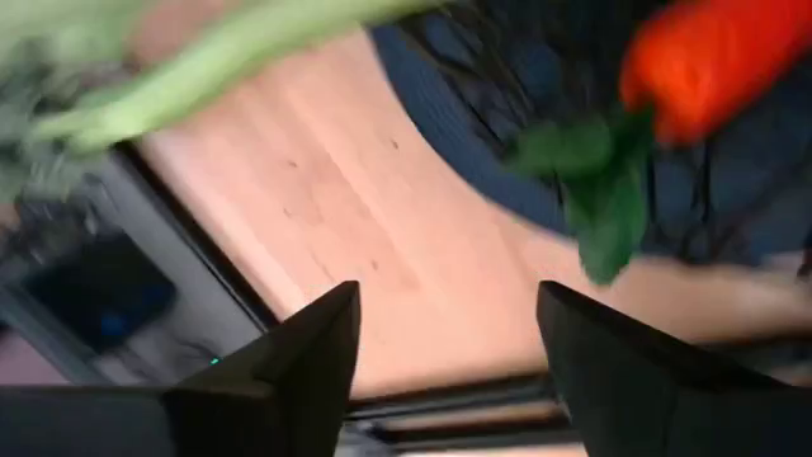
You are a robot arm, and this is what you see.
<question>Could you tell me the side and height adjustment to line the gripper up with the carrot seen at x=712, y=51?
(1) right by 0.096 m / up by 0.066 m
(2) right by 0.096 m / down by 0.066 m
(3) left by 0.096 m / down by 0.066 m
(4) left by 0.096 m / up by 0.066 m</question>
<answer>(1)</answer>
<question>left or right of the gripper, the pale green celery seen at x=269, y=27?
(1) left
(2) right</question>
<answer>(1)</answer>
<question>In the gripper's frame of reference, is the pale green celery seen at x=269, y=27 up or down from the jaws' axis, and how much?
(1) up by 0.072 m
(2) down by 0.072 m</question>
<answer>(1)</answer>
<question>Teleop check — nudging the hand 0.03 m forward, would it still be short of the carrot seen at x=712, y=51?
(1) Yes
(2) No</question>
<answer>(1)</answer>
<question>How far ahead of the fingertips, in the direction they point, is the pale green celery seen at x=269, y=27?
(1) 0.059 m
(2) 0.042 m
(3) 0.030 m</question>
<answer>(2)</answer>
